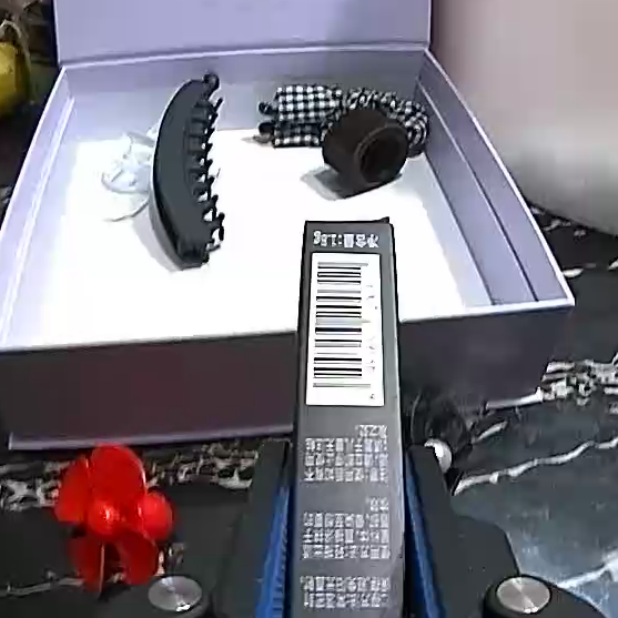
If this photo were flipped top-to-bottom, would the barcode appear to the left or right of the red flower clip? Answer: right
Suppose the checked scrunchie is dragged straight away from the red flower clip. Which way does it move in the camera's view, right or left? Answer: right
In 'the barcode is ___ the camera than the red flower clip', which phrase, farther from or closer to, would make the sentence wrong? Answer: farther from
Cropping in from just one edge, from which edge, top or bottom, would the barcode survive longer than the red flower clip? Answer: bottom
Cutting a taut straight cable from the camera to each object, which object, the red flower clip or the checked scrunchie, gets the shorter cable? Answer: the red flower clip
